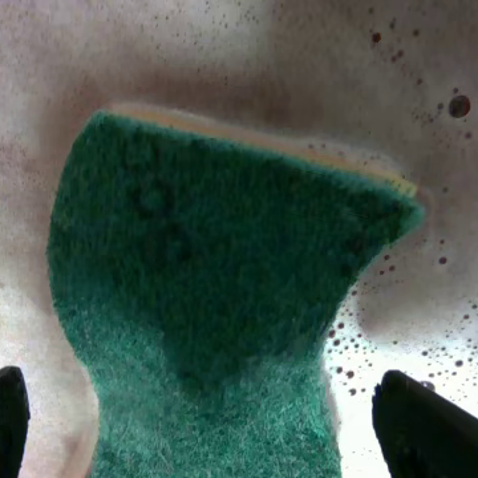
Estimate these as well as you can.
Operator: The green sponge at (211, 331) relative to the end effector axis, up/down, as seen from the wrist camera?
Robot: up: 1.7 cm
Operator: what sideways move puts the gripper in line with the green sponge at (211, 331)?
Robot: right: 0.3 cm
